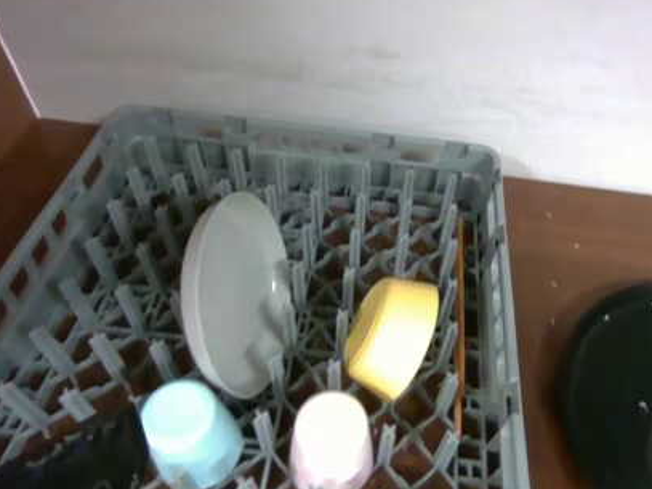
### At what distance from the camera does the blue cup at column 194, row 433 appear?
416 mm

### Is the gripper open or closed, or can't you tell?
Can't tell from this view

### The spot at pixel column 558, row 270 — depth?
639 mm

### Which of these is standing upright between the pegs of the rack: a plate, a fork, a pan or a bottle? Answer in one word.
Plate

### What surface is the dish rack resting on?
The rack is resting on a dark reddish-brown surface that looks like wood.

### Estimate the camera's range to the spot at pixel column 311, row 343.
569 mm

